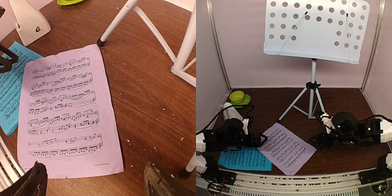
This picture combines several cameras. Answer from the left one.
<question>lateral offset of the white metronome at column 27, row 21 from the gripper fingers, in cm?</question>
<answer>Just about 20.3 cm to the left.</answer>
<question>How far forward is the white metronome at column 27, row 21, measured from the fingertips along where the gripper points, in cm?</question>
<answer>35.1 cm from the fingertips.</answer>
